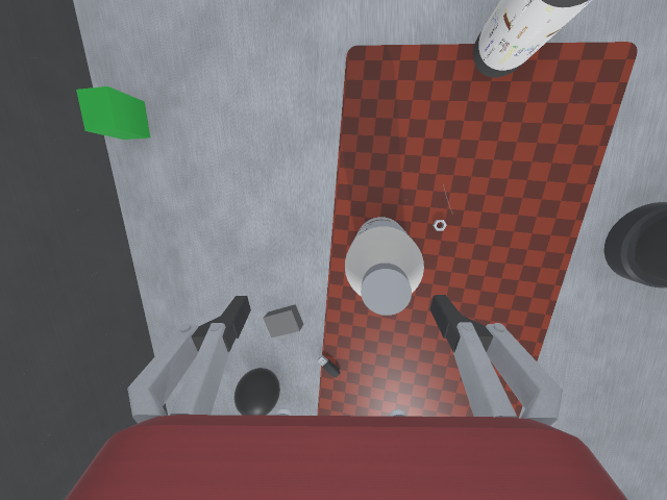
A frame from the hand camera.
Q: Is the ball at (256, 392) sitting left or right of the fingertips?
A: left
Q: What's the distance to the ball at (256, 392) from the camera position, in centimetres? Round it.
A: 33
Q: Work out where to send the fingers, relative to themselves, to reach the bottle at (384, 278). Answer in centimetres. Round it. Positive means left and down and forward.
A: (-3, -1, 1)
Q: What distance lies between the nut at (443, 226) and the tips of the gripper, in centimetres? Round it.
A: 20
Q: How far away along the pointing direction is the block at (113, 114) from the gripper fingertips, in centimetres? Round it.
A: 22
Q: Needed: the hand-frame displacement taking the fingertips to the block at (283, 321). Answer in centimetres. Round it. Positive means left and down and forward.
A: (8, 16, 14)
Q: What's the approach distance from the fingertips to the plug at (328, 367), in centimetres? Round it.
A: 11
